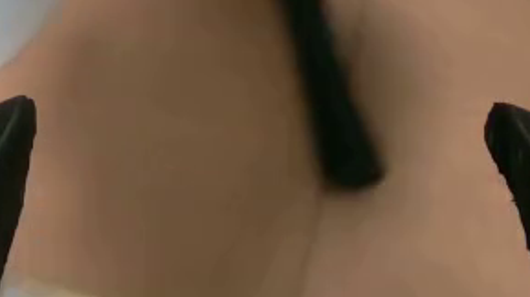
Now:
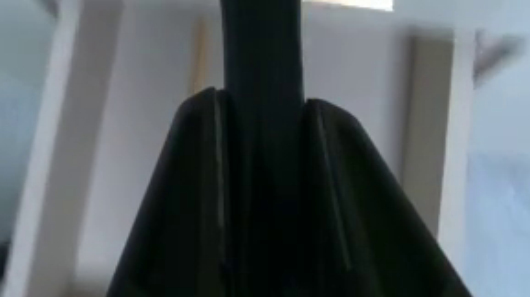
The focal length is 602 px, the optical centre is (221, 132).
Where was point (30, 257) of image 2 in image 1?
out of view
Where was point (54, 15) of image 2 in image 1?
out of view
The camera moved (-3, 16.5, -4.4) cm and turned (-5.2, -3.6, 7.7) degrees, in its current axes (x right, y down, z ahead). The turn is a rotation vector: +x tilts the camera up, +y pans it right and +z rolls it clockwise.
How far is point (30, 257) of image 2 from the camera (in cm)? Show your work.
In image 1: out of view, so can't triangulate
Depth ≈ 48.5 cm
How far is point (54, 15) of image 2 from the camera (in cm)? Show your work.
In image 1: out of view, so can't triangulate
Depth ≈ 56.7 cm
